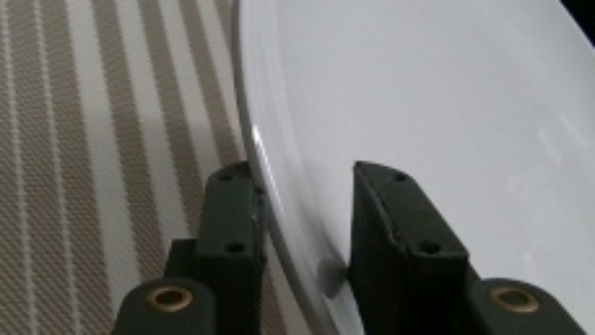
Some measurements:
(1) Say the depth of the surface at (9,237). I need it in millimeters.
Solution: Approximately 164 millimeters.
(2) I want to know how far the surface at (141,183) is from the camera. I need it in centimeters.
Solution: Approximately 21 centimeters.
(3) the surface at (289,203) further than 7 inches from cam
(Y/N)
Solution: N.
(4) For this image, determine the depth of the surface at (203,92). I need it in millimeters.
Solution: Approximately 248 millimeters.
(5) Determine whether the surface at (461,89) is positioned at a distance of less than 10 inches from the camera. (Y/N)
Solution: Y.
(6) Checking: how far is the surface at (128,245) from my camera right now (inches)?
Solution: Approximately 7 inches.
